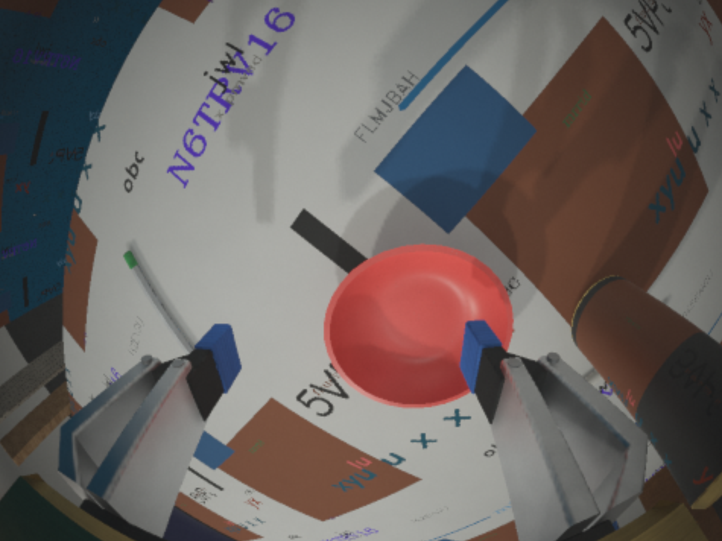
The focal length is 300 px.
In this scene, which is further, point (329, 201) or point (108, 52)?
point (108, 52)

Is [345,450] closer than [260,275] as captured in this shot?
No

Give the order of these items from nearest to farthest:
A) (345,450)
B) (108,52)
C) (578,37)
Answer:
(578,37) → (345,450) → (108,52)

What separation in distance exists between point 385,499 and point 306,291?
22.4cm

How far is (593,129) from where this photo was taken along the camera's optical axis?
0.112 metres

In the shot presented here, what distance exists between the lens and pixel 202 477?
261 millimetres

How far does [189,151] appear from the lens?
140 millimetres

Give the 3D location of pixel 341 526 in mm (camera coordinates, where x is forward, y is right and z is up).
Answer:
(261, -24, -303)

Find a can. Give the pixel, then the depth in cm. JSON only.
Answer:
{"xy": [654, 379], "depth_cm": 7.2}

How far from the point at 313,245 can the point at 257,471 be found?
0.777 ft

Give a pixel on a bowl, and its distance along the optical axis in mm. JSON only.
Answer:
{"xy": [412, 322], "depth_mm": 154}

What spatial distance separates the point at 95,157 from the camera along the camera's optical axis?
146mm

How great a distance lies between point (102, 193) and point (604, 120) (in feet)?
1.064

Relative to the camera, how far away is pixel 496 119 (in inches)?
4.70

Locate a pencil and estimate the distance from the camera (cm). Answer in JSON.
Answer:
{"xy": [157, 303], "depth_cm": 17.1}

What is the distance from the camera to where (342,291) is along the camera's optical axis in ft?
0.429

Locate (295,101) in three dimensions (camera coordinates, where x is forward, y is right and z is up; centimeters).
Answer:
(12.7, -3.2, 8.2)

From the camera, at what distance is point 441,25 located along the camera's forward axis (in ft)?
0.348

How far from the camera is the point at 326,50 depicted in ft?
0.383

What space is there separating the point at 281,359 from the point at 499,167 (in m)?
0.164
